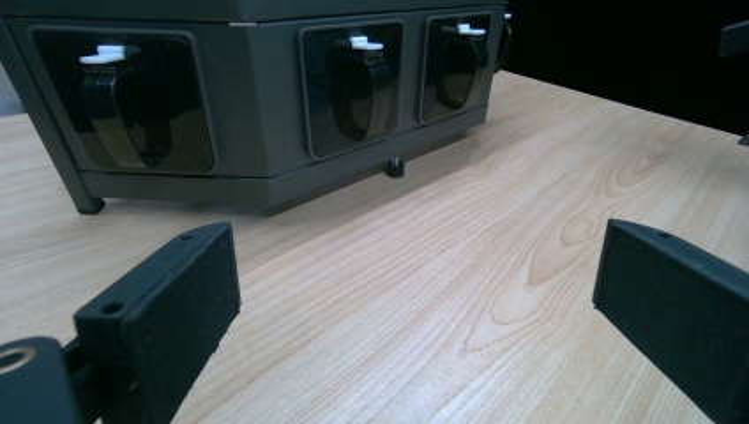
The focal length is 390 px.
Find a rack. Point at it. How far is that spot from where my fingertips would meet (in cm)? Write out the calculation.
Where the fingertips would meet: pixel (407, 238), depth ≈ 11.4 cm
Rack: pixel (265, 98), depth ≈ 18.5 cm
Forward = object depth − fingertip depth = 18.5 − 11.4 = 7.1 cm
Right of the fingertips ≈ -6.2 cm
Down from the fingertips ≈ -6.3 cm
Distance = √(forward² + right² + down²) = √(7.1² + (-6.2)² + (-6.3)²) = 11.3 cm
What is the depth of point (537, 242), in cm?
22.7
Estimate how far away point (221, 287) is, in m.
0.086
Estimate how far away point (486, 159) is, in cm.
31.9
